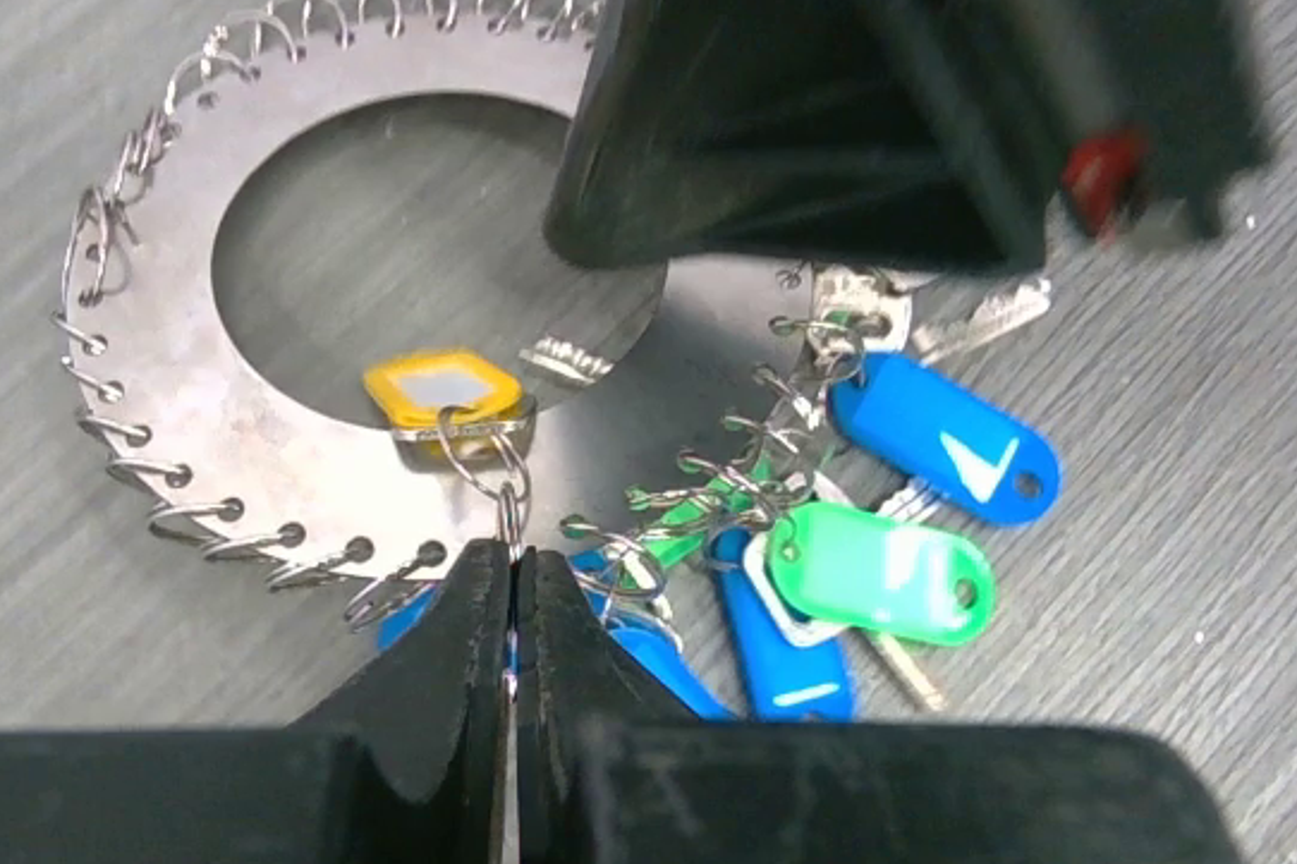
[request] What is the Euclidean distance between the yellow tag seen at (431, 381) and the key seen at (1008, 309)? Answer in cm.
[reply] About 12.4 cm, straight-line.
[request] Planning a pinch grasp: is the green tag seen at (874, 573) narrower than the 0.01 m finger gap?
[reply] No
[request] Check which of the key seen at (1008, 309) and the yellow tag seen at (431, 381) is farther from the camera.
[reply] I'd go with the key.
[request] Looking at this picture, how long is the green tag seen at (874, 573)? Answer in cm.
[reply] It's 4.5 cm long.
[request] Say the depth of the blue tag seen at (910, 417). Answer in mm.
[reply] 202 mm, roughly.
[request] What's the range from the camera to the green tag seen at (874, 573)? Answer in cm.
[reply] I'd estimate 19.2 cm.
